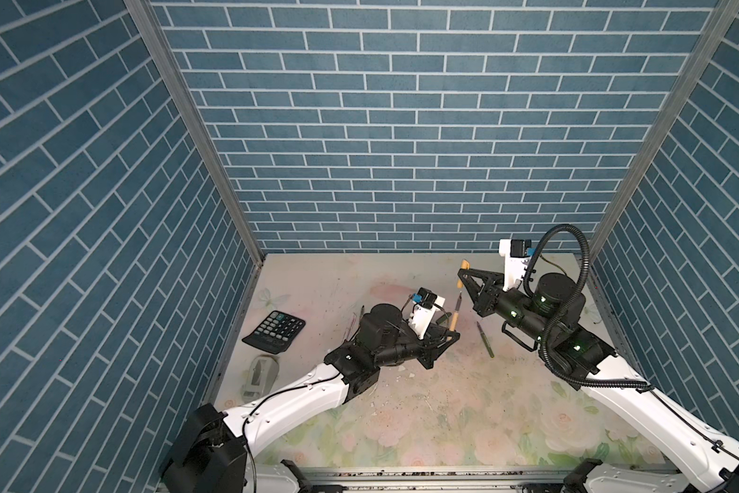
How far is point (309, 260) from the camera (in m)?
1.23
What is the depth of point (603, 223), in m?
1.16
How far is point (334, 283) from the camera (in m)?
1.16
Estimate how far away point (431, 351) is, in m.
0.66
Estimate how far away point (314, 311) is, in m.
1.08
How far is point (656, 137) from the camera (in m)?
0.92
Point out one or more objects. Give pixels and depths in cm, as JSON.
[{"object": "green pen", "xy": [490, 350], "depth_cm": 99.4}, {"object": "black calculator", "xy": [273, 335], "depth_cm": 100.6}]
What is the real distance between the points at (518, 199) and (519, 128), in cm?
23.4
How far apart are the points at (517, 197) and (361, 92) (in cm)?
54.7
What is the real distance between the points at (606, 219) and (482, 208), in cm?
40.9
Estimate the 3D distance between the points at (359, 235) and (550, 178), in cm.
63.4
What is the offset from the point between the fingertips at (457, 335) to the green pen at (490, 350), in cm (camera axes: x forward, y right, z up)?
25.6, 12.6, -7.6
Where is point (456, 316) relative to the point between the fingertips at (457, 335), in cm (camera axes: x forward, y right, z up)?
-2.3, -0.6, 4.4
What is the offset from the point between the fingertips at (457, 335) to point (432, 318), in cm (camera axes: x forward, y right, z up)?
-7.5, -5.9, 4.5
